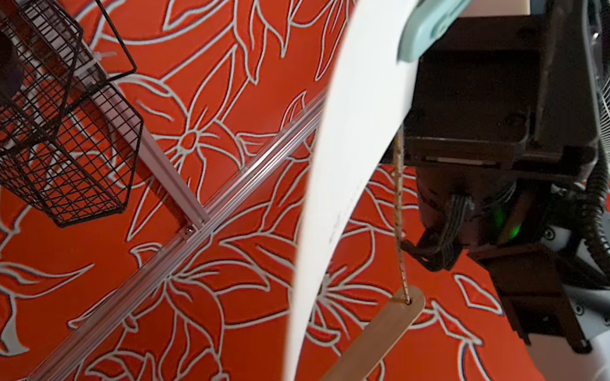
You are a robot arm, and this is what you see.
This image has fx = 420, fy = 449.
[request] Find the distance between point x=224, y=184 and the camera. Use millimetres. Leave out the unit.
[reply] 817
[request] Distance of point x=119, y=188 from the lens? Use millimetres. Leave out the unit.
[reply] 618
[request] So how far is point x=306, y=36 from point x=119, y=188? Use millimetres. Leave out the unit.
[reply] 403
[request] Distance of point x=197, y=202 from camera < 300 millimetres? (yes/no)
[reply] No.
[request] Give an estimate of the distance between point x=197, y=202 and point x=253, y=100. Use millimetres. Leave out the unit.
[reply] 195
[request] What's the depth of point x=571, y=301 in this frame? Use millimetres. Leave out the unit.
[reply] 241
[request] For this image, determine the depth of point x=203, y=358. Use millimetres. Leave out the unit.
[reply] 714
